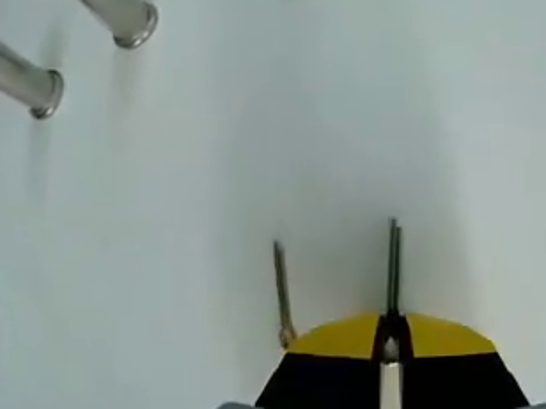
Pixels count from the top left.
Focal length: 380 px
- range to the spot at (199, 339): 0.14 metres.
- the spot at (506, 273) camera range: 0.11 metres.
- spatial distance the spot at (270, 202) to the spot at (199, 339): 0.06 metres.
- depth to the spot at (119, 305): 0.15 metres.
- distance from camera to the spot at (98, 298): 0.15 metres.
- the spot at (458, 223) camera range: 0.12 metres.
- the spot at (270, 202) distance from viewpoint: 0.14 metres.
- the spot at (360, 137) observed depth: 0.13 metres.
